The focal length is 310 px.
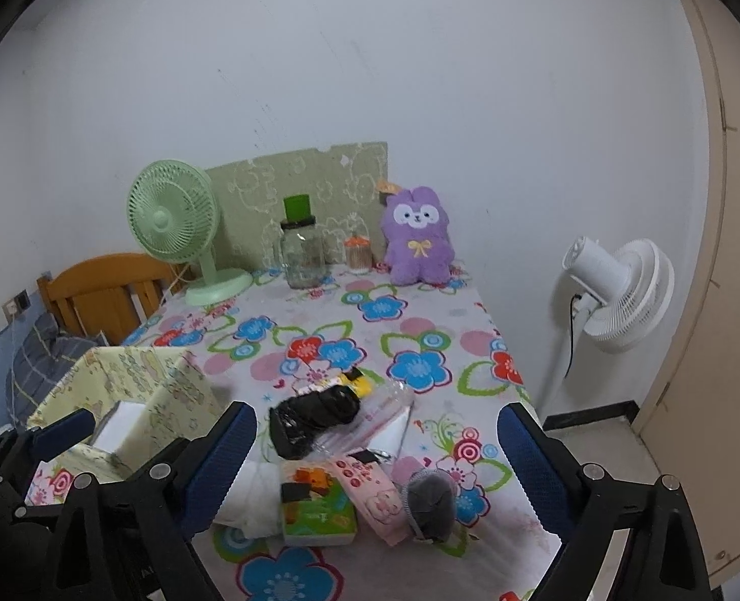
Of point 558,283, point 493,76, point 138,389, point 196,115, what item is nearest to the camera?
point 138,389

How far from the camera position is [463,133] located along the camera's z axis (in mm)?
602

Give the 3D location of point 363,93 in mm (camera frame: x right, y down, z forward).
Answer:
(-17, -455, 576)

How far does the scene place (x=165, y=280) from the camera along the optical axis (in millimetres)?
781

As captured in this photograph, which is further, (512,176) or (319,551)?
(512,176)

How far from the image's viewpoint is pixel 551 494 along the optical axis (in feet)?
0.209

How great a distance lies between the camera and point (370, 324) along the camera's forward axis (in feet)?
1.601

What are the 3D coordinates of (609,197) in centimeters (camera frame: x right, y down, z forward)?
(63.2, -28.7, 61.7)

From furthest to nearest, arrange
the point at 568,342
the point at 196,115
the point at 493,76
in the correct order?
the point at 568,342, the point at 196,115, the point at 493,76

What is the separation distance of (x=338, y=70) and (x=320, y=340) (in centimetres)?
57.8

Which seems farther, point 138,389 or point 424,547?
point 138,389

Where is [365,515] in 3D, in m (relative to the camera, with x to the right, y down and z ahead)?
(-0.005, 0.164, 0.197)

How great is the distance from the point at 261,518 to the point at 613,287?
0.732 m

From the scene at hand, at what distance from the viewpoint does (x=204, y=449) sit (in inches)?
2.95

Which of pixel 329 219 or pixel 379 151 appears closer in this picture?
pixel 379 151

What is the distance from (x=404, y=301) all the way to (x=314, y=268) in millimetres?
200

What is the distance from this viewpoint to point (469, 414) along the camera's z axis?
0.303m

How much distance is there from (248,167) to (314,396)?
0.624 m

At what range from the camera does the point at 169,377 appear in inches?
9.47

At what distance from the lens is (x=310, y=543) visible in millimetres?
175

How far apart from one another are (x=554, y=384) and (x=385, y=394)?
874 millimetres

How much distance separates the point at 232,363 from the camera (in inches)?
16.42

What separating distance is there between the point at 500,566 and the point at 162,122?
1034 mm
